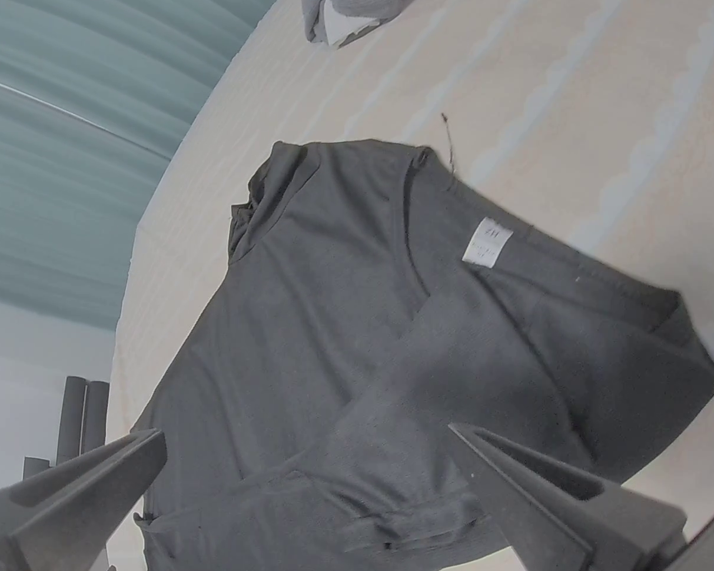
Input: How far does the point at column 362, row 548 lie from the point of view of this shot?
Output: about 15.0 cm
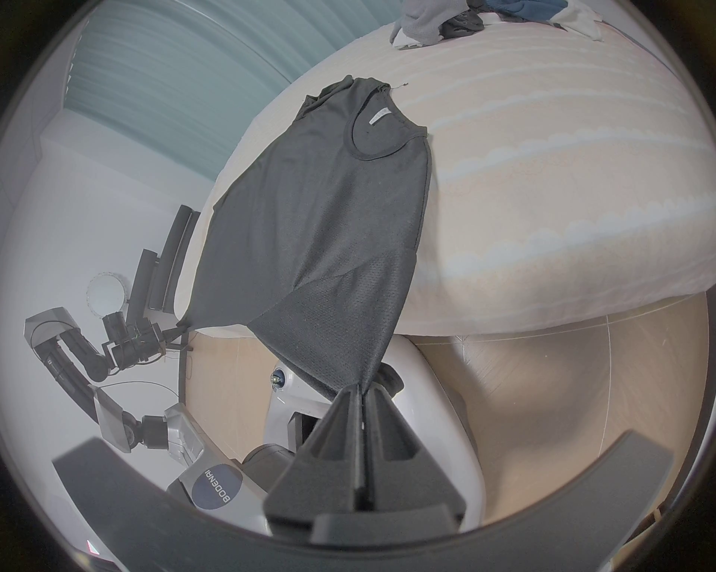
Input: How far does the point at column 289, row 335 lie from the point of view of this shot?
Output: about 13.7 cm
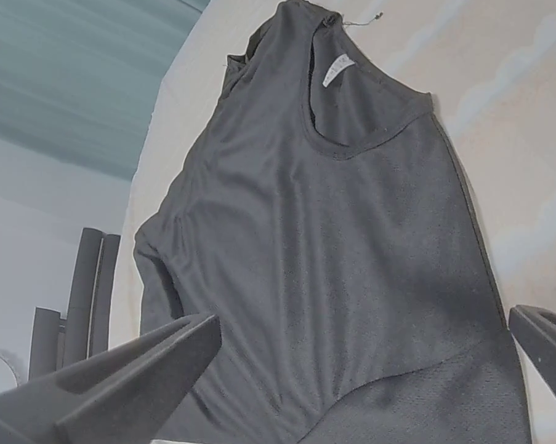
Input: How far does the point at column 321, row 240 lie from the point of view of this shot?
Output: about 21.7 cm
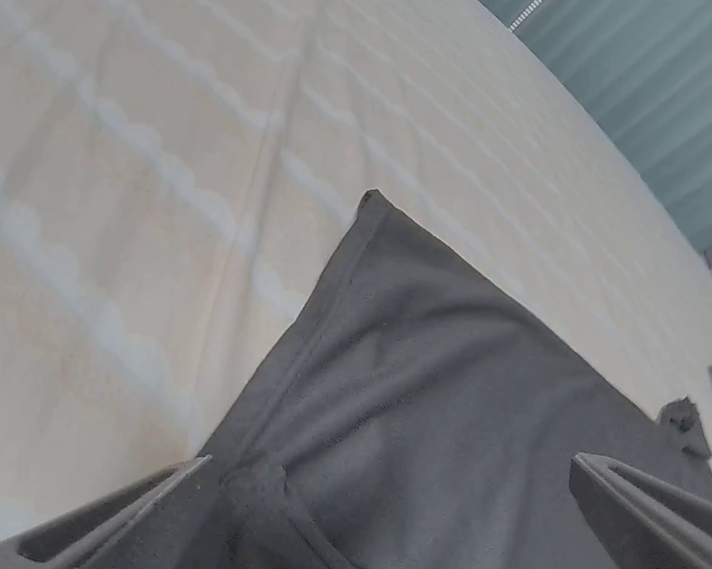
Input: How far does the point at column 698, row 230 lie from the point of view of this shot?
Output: about 130.2 cm
